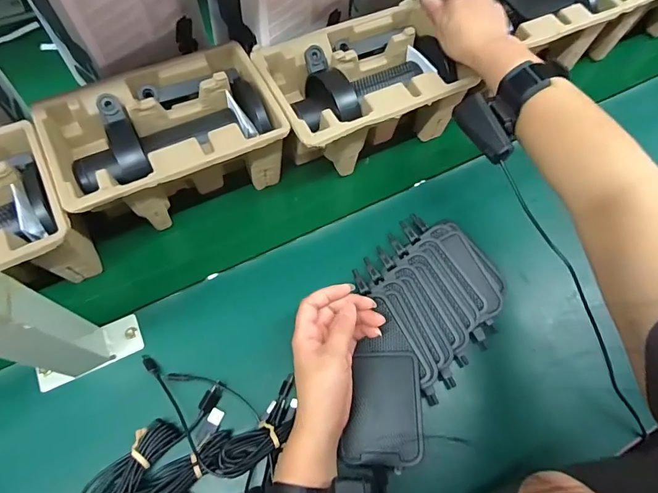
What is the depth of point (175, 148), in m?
0.417
